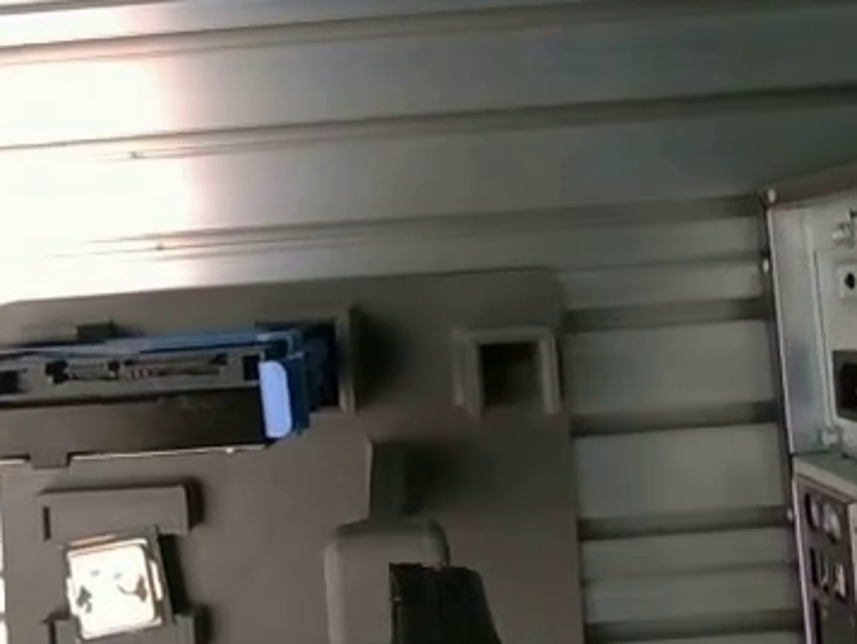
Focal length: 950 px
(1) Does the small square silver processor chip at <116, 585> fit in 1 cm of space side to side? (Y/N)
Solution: N
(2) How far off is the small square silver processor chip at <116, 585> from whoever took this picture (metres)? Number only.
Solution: 0.35
